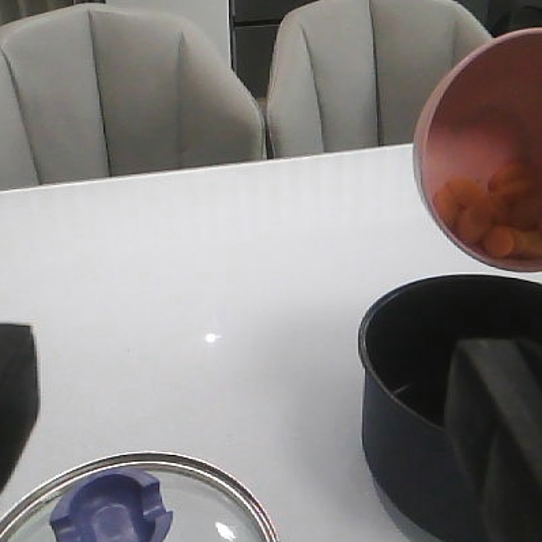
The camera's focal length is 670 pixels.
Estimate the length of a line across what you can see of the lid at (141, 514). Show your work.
True size ≈ 15.4 cm
Edges: (6, 514), (266, 514)
Apparent size = 266 - 6 = 260 px
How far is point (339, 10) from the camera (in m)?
1.206
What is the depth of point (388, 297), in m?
0.449
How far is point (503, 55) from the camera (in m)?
0.379
